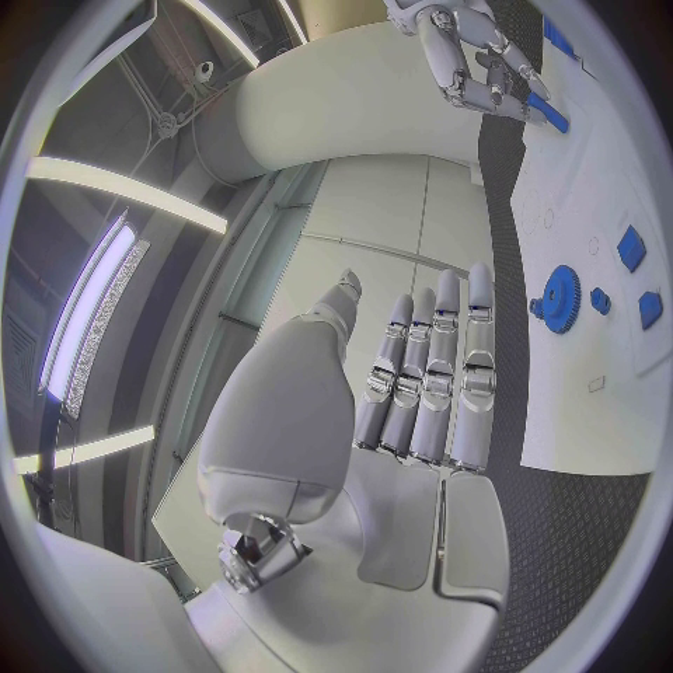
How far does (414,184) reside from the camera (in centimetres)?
117.9

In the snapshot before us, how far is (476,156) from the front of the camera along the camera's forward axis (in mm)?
901

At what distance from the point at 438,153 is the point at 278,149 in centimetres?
127.7

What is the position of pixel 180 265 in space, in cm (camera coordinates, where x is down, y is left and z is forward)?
(-51.0, 139.7, 128.5)

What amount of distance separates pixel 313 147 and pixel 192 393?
6.644 ft

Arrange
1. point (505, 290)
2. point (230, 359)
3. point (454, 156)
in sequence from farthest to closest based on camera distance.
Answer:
point (230, 359)
point (454, 156)
point (505, 290)

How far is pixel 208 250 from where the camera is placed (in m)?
1.40

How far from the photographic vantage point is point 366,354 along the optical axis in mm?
1033

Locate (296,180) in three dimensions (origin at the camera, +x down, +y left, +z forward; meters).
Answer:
(-1.549, 0.529, 2.006)

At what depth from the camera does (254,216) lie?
174.4 cm

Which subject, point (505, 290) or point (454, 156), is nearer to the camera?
point (505, 290)

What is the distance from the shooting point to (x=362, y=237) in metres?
1.20

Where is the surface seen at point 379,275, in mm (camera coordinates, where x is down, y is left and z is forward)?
(-303, -237, 1113)

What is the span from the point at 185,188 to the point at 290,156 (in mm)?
1031

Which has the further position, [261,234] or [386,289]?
[261,234]

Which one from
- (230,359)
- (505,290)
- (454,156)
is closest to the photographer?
(505,290)

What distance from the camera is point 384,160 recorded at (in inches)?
51.27

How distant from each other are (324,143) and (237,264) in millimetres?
1203

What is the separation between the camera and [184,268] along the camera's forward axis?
4.344 feet

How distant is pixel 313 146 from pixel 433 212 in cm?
102.2

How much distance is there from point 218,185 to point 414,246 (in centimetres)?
197.0

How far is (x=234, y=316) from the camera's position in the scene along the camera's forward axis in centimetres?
165.4
